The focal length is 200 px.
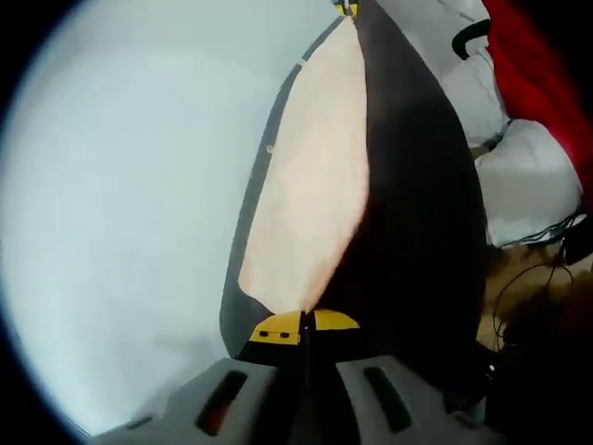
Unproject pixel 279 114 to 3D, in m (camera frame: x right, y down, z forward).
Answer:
(-0.081, -0.398, 0.630)

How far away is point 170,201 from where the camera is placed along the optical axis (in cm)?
57.7

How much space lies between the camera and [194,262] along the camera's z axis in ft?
1.96

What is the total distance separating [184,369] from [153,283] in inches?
13.75

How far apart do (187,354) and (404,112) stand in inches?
33.46

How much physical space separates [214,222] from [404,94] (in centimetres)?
67.3

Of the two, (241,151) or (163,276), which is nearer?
(163,276)

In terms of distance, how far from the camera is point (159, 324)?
0.48m

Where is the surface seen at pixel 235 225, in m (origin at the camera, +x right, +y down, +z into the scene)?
(-0.243, 0.005, 0.699)

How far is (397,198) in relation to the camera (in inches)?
5.07

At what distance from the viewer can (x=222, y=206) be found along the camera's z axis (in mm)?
680

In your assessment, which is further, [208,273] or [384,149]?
[208,273]

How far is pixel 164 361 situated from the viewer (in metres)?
0.45

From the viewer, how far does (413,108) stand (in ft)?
0.41

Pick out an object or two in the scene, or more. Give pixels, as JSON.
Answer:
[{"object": "white table", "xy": [120, 204]}]

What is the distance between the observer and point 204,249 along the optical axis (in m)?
0.62

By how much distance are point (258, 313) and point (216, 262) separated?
1.366 ft

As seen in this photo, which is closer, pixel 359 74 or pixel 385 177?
pixel 385 177
